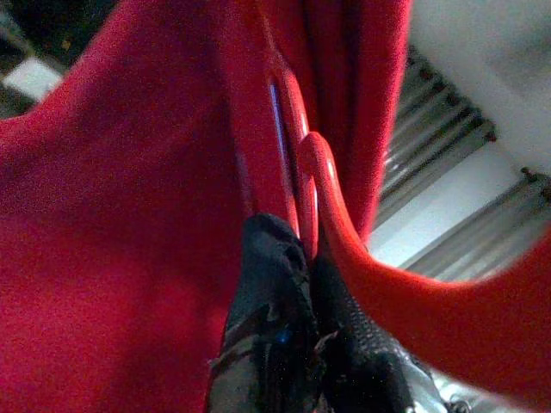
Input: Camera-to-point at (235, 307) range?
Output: Around 69 mm.
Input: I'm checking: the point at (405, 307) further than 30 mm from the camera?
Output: Yes.
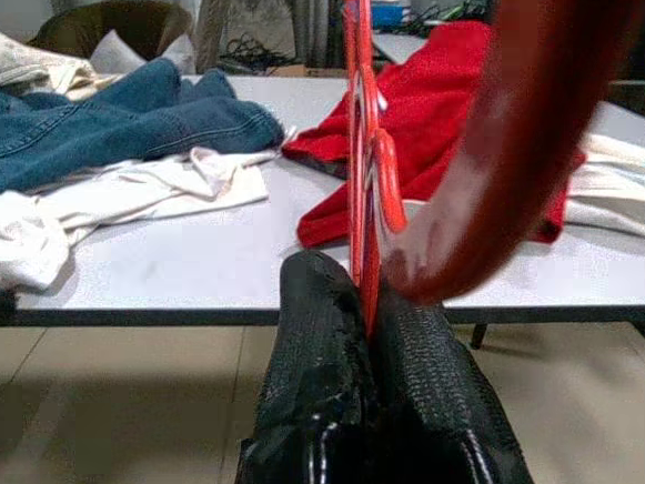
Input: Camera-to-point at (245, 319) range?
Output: Around 294 mm.
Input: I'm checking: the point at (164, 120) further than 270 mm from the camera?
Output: Yes.
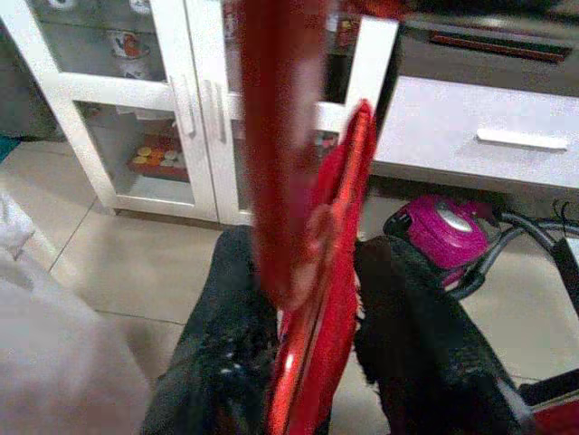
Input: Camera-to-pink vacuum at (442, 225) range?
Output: Around 906 mm.
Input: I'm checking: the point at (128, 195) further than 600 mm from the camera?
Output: Yes.
